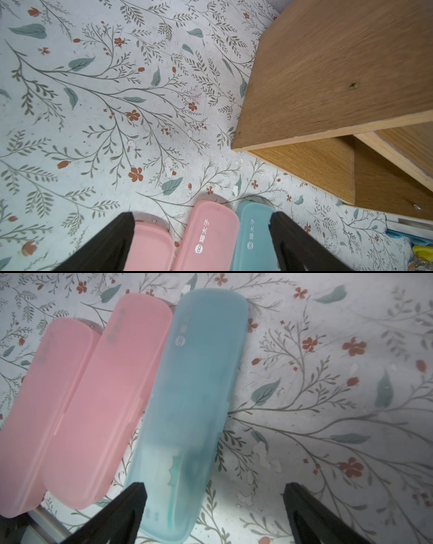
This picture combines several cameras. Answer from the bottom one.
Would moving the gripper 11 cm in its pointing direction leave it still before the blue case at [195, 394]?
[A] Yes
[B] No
[B]
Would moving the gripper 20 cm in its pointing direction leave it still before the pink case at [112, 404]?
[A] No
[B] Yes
[A]
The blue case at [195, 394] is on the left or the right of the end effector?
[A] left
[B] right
[A]
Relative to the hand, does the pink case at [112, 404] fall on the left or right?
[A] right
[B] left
[B]
